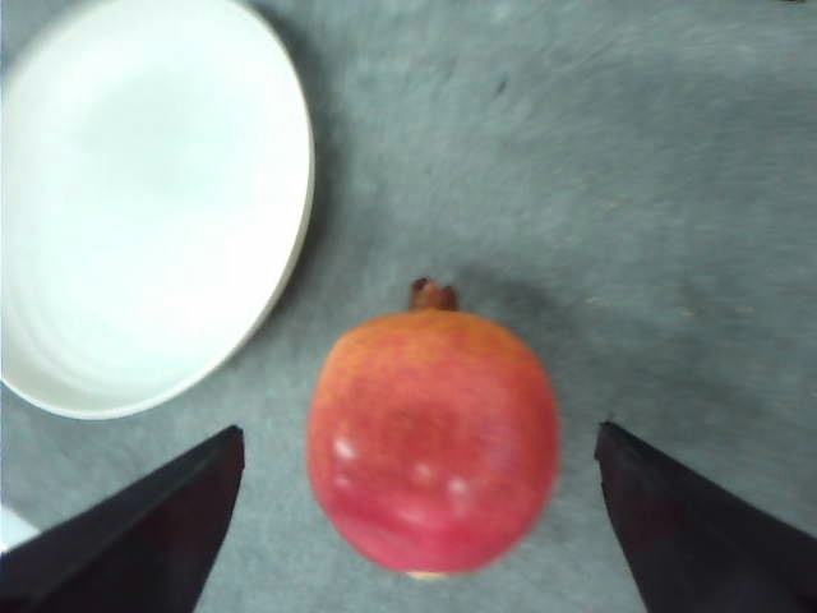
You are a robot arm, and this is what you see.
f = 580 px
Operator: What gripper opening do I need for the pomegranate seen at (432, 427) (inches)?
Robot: About 3 in across.
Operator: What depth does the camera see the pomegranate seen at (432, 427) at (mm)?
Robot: Its depth is about 143 mm.
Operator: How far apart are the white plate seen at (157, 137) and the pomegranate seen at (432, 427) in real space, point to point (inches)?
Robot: Estimated: 9 in.
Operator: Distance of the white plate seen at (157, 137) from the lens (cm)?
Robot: Depth: 29 cm.
